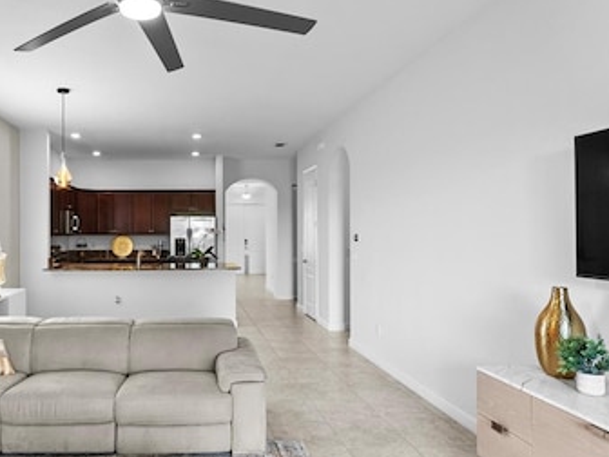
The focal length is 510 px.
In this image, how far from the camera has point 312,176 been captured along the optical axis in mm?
8154

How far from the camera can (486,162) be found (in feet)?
11.9

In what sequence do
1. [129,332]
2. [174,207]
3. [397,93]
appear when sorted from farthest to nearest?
[174,207] > [397,93] > [129,332]

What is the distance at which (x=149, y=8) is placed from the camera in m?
1.82

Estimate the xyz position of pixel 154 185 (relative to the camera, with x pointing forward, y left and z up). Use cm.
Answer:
(926, 287, 81)

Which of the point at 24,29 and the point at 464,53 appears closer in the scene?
the point at 24,29

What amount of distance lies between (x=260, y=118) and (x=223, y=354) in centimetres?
355

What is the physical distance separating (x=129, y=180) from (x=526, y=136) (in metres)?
7.46

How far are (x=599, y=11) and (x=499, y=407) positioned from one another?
198cm

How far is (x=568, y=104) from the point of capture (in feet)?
9.80

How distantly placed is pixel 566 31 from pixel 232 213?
13790mm

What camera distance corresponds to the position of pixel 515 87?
337cm

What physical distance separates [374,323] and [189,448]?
291 centimetres

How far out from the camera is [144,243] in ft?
30.4

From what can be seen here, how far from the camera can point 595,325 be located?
2.81 m

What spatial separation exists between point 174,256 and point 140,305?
2077 millimetres

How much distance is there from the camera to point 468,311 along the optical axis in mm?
3810

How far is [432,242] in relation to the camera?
434 centimetres

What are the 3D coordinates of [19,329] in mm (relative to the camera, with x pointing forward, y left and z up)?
(3389, 2105, -744)

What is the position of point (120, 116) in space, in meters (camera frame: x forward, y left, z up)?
(5.79, 2.23, 1.35)

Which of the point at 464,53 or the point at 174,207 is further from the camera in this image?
the point at 174,207

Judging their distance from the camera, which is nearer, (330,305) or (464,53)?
(464,53)

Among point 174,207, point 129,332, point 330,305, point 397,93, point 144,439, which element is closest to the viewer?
point 144,439
